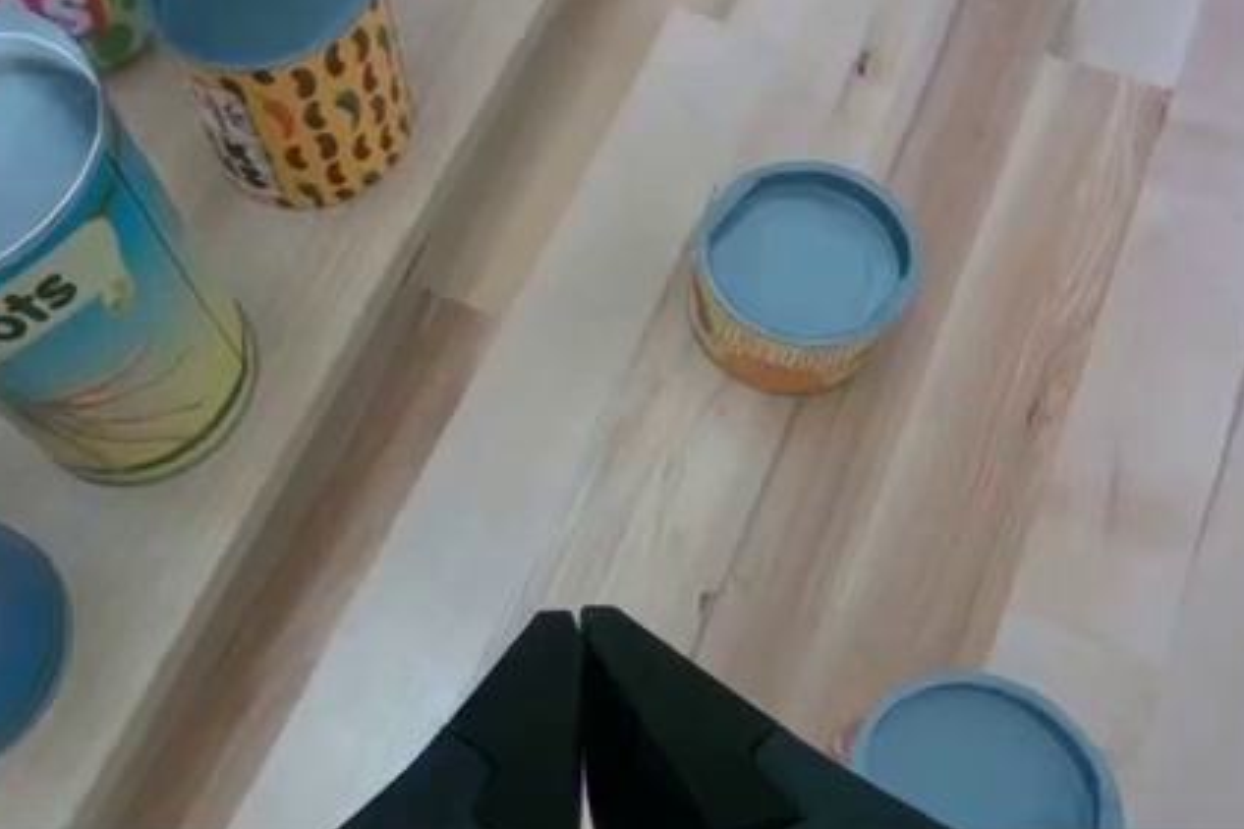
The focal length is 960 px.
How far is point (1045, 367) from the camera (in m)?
0.303
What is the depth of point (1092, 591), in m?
0.278
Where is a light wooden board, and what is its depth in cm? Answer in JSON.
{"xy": [145, 547], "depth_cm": 25.5}
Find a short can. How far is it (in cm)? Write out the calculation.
Location: (809, 252)
Endpoints: (724, 365), (868, 182)
Span in pixels = √((868 − 724)² + (365 − 182)²) = 233 px
Physical span ≈ 7.1 cm
Distance from the camera = focal length × physical span / span in pixels = 960 × 7.1 / 233 = 29.3 cm
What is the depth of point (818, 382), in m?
0.299
